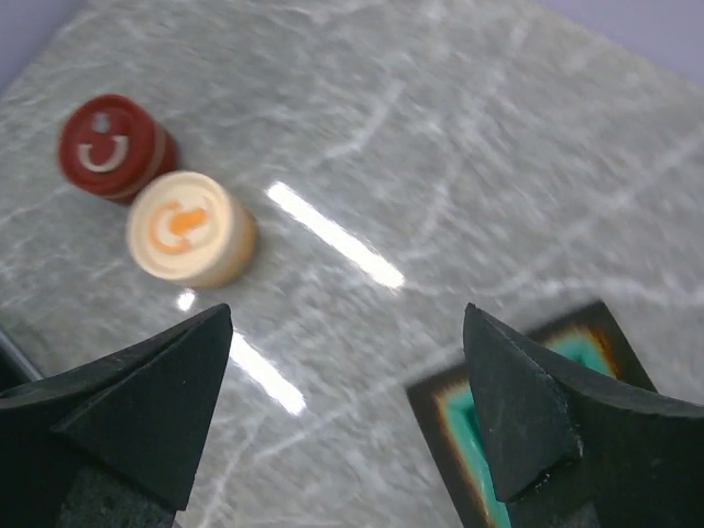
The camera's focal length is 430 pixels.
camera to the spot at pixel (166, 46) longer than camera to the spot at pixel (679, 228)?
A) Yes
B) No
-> A
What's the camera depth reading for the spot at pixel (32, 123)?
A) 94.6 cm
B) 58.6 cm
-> B
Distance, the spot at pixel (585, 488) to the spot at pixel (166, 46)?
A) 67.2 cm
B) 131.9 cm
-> A
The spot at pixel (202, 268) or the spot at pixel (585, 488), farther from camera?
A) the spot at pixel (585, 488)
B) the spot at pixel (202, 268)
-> B
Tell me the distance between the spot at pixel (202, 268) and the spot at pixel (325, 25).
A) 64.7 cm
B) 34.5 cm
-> B
